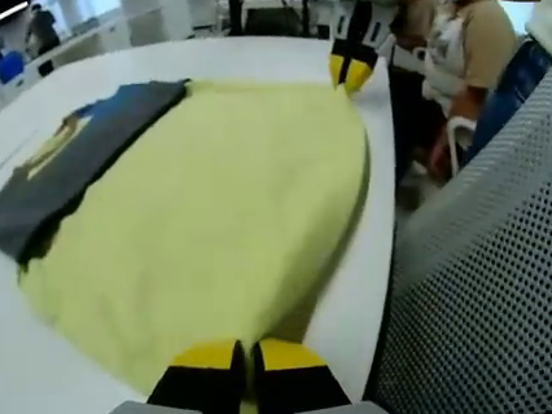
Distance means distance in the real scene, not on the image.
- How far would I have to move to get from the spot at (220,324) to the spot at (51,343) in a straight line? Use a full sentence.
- The spot at (220,324) and the spot at (51,343) are 0.129 meters apart.
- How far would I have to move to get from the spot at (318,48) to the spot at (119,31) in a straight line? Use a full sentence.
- The spot at (318,48) and the spot at (119,31) are 3.111 meters apart.
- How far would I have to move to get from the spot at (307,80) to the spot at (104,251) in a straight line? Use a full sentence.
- The spot at (307,80) and the spot at (104,251) are 0.328 meters apart.
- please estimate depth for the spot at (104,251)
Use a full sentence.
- The camera is separated from the spot at (104,251) by 0.174 meters.
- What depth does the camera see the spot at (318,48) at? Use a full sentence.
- The distance from the camera to the spot at (318,48) is 0.486 meters.
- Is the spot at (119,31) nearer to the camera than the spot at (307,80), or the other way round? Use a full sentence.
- In the comparison between the spot at (307,80) and the spot at (119,31), the closer to the camera is the spot at (307,80).
